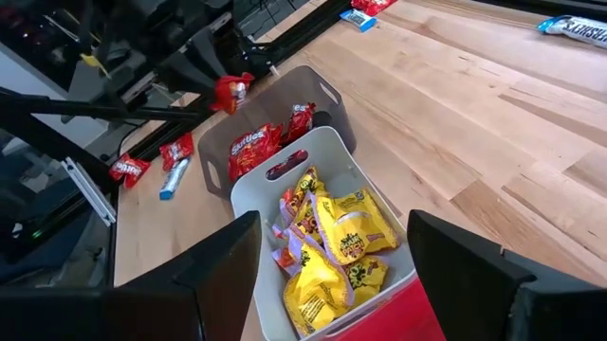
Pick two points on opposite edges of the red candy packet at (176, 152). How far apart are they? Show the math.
Actual size ≈ 6.8 cm
Edges: (163, 159), (192, 144)
Size in pixels = √((192 - 163)² + (159 - 144)²) = 33 px
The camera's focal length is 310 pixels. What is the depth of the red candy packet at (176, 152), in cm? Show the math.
Depth = focal length × actual size / size in pixels = 310 × 6.8 / 33 = 63.9 cm
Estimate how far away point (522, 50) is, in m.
0.39
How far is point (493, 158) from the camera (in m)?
0.32
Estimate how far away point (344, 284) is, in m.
0.27
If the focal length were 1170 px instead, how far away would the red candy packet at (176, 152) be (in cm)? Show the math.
Depth = focal length × actual size / size in pixels = 1170 × 6.8 / 33 = 241.1 cm
